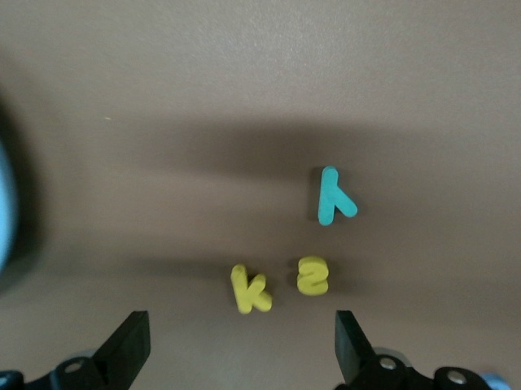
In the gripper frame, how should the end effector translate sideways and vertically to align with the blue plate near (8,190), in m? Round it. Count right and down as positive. (-0.13, -0.07)
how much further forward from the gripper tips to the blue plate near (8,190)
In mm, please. 12
